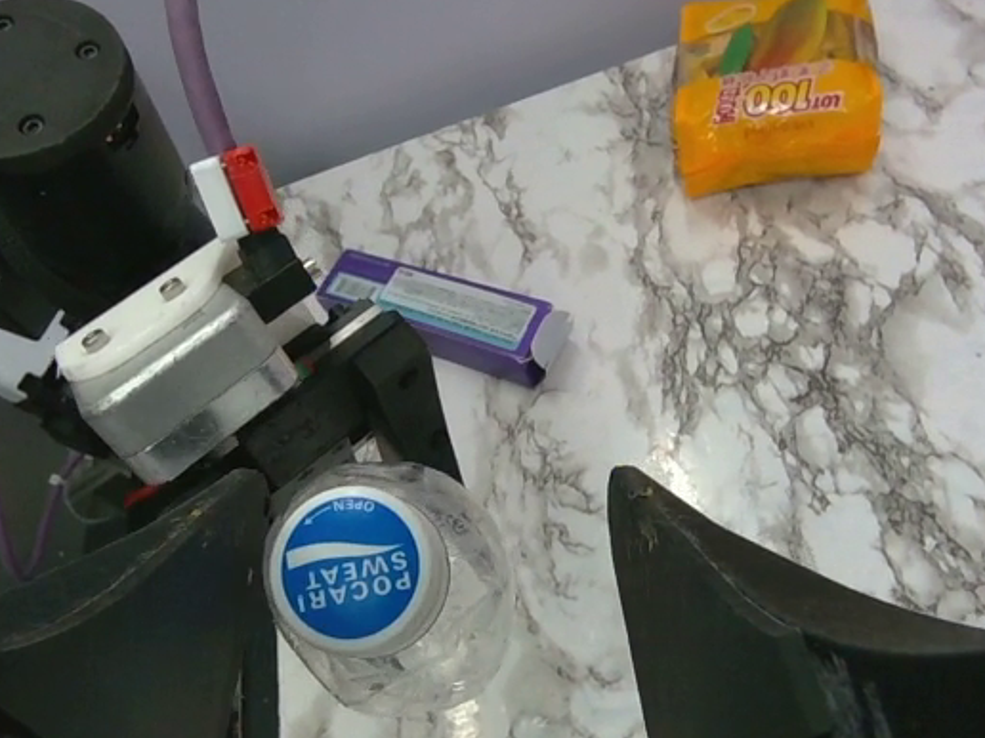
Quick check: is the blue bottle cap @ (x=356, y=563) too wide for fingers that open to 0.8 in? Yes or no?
Yes
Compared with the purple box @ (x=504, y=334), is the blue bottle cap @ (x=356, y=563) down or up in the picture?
Down
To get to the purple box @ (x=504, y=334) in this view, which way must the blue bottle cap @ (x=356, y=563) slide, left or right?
Right
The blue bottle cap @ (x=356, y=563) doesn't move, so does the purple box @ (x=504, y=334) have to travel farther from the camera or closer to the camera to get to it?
Closer
